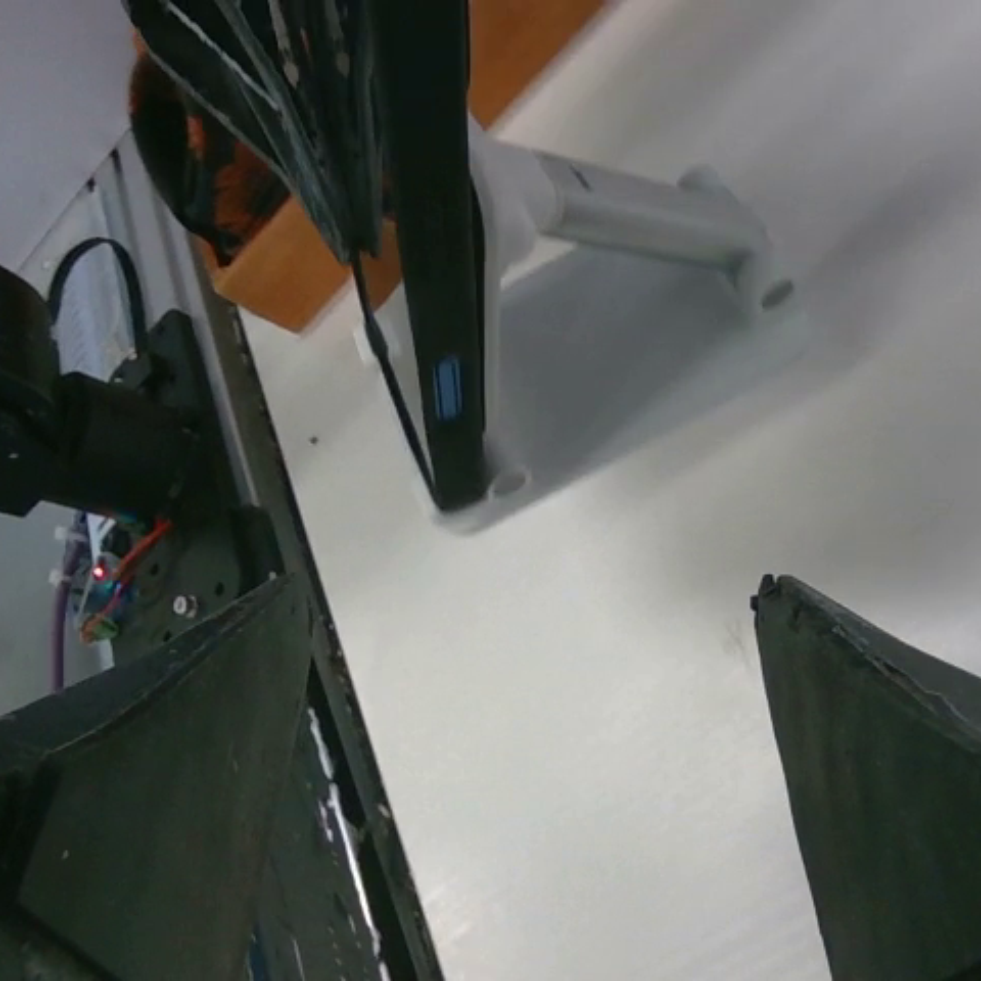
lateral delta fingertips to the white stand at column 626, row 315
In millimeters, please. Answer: Right: 25 mm
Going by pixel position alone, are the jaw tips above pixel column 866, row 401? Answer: No
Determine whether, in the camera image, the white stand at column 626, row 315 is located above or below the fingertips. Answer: Above
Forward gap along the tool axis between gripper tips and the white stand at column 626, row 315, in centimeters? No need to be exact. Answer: 11 cm
